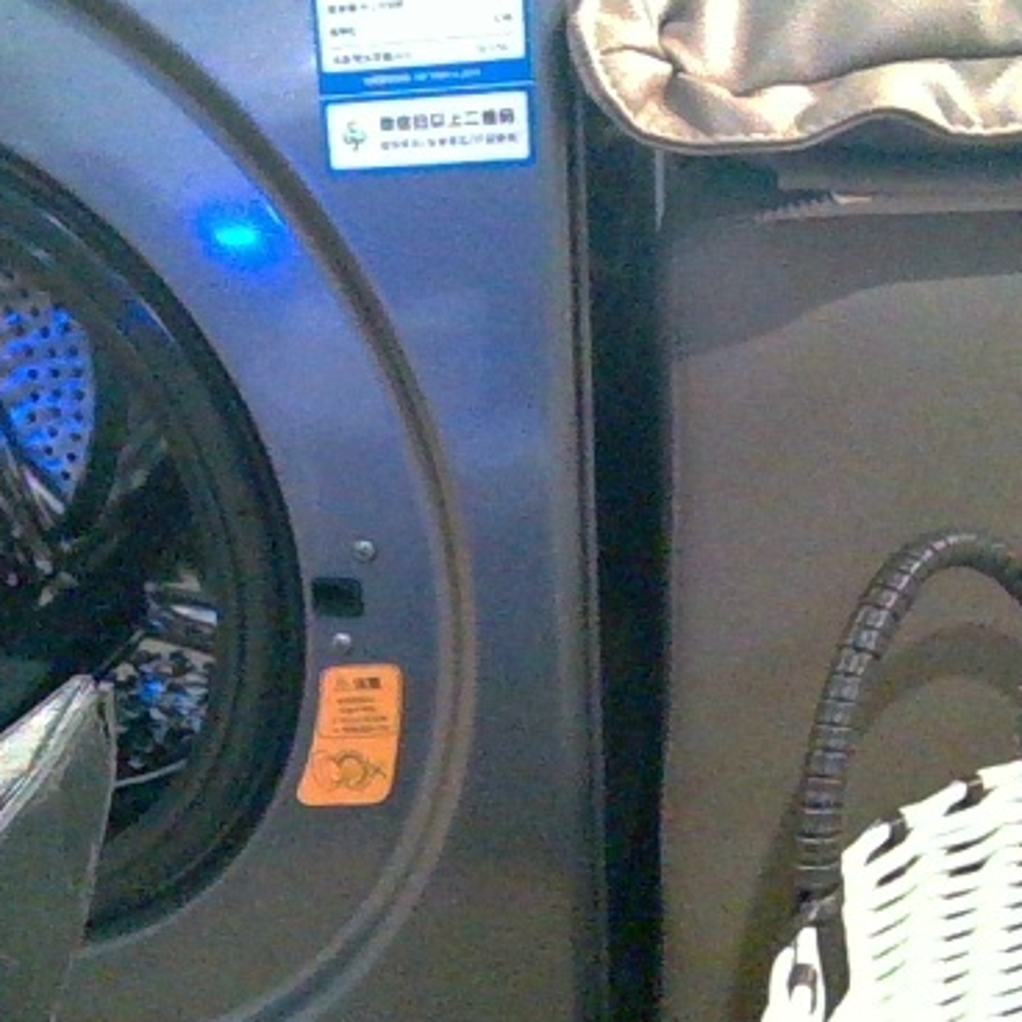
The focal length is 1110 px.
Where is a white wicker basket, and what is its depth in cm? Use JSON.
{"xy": [951, 934], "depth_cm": 32.6}
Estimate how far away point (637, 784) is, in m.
0.42
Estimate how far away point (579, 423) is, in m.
0.36
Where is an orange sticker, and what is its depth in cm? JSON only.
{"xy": [351, 734], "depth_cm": 40.5}
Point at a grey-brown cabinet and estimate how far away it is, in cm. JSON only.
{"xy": [892, 404], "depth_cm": 33.8}
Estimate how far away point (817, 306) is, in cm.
33.6
